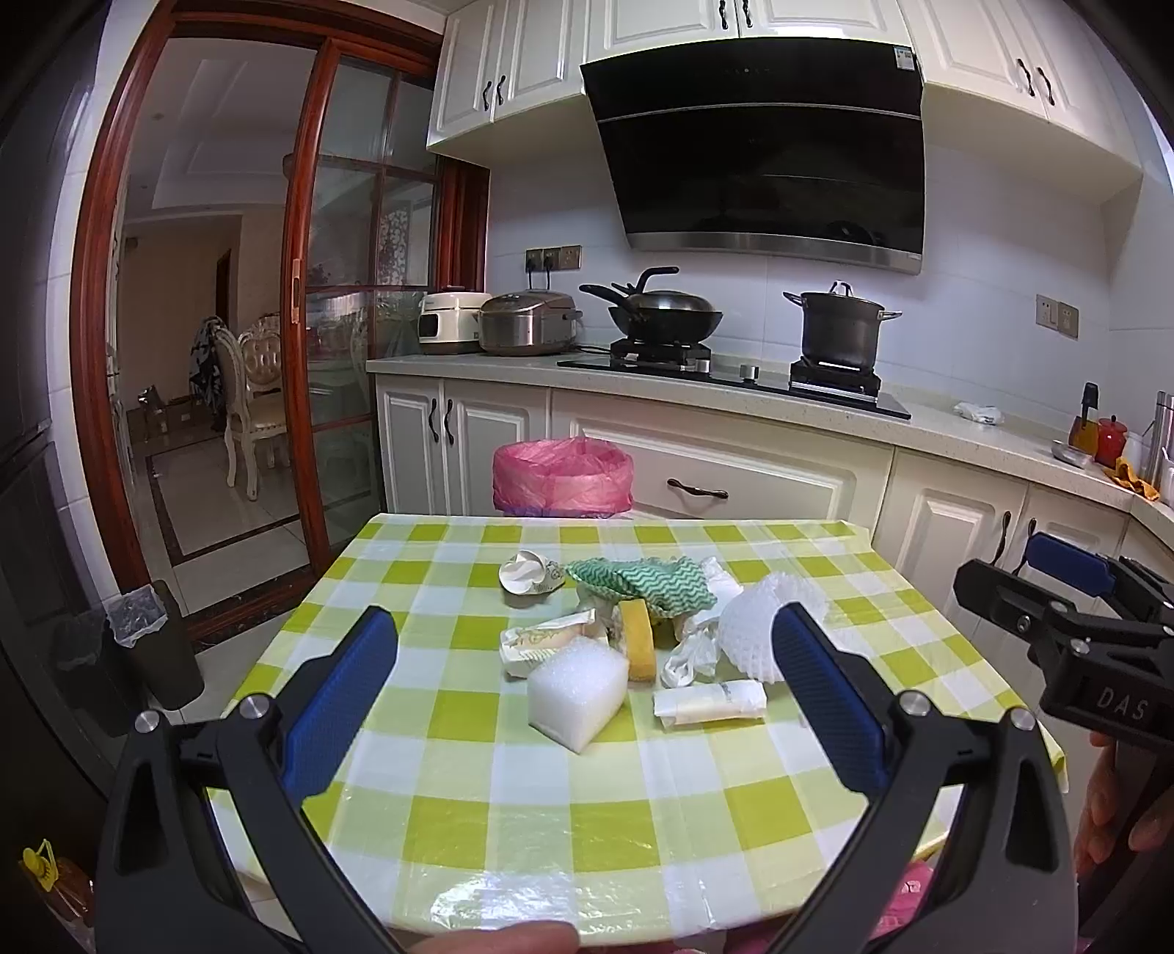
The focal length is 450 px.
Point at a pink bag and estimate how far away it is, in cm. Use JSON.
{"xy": [562, 478], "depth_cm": 69.3}
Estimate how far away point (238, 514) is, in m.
1.959
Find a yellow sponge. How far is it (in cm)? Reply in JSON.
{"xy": [639, 639], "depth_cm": 36.7}
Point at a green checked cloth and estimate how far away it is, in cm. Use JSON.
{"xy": [470, 778], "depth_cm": 27.2}
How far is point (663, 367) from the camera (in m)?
1.058
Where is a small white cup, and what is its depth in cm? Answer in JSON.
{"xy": [525, 573], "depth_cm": 48.7}
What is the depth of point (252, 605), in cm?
128.3
